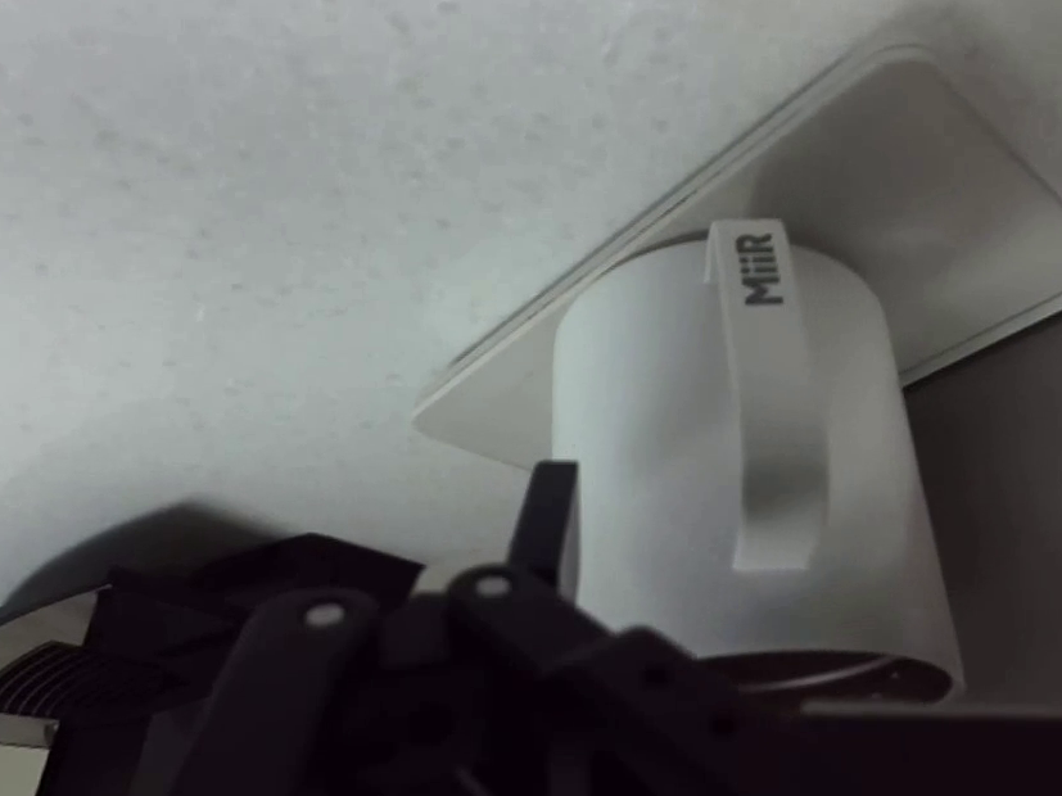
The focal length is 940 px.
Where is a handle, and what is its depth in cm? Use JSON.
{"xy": [778, 416], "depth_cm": 15.3}
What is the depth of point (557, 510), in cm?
13.7
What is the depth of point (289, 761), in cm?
8.5
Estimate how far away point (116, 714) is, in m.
0.455
